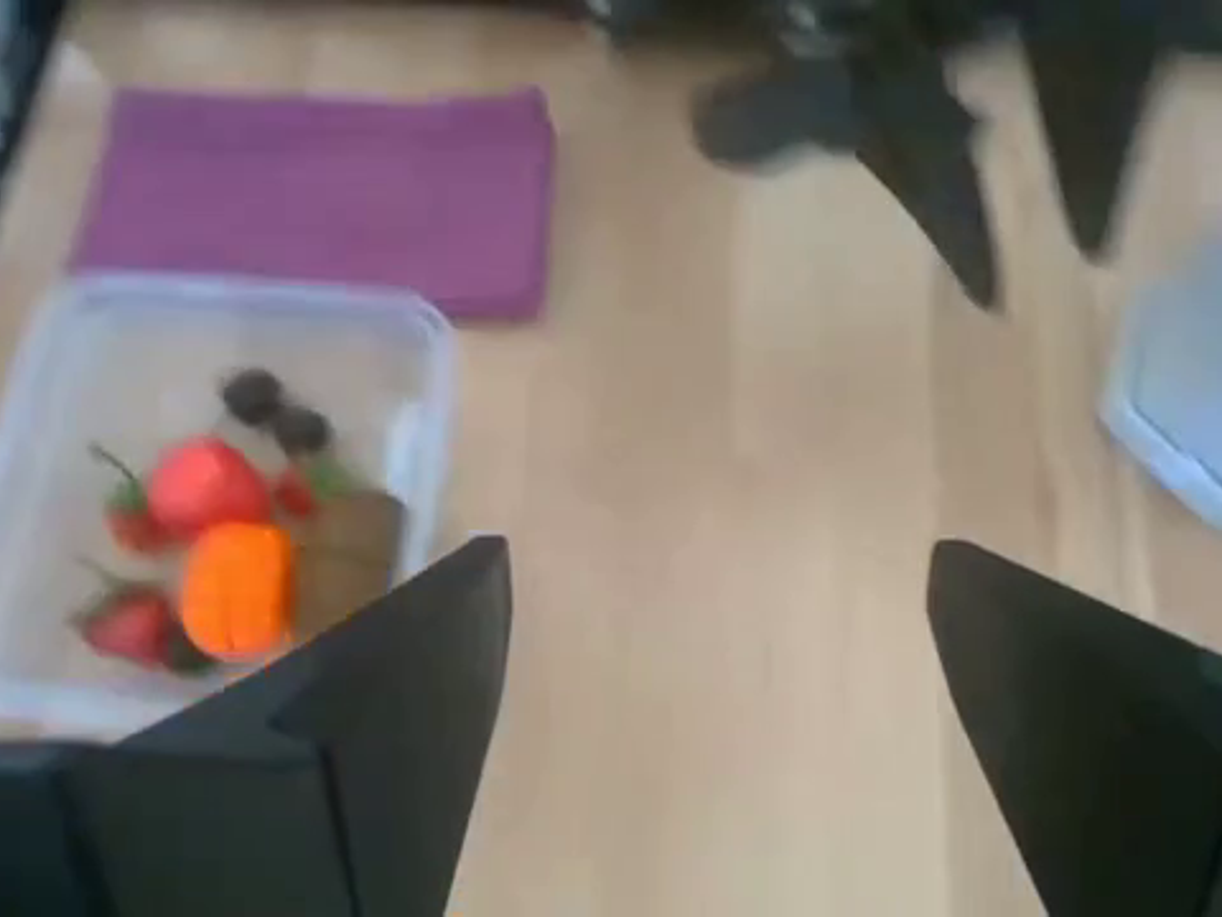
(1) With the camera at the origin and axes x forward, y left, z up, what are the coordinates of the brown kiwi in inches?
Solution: (12.6, 4.3, -1.4)
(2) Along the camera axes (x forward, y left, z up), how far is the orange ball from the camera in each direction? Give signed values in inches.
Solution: (12.2, 5.9, -1.9)
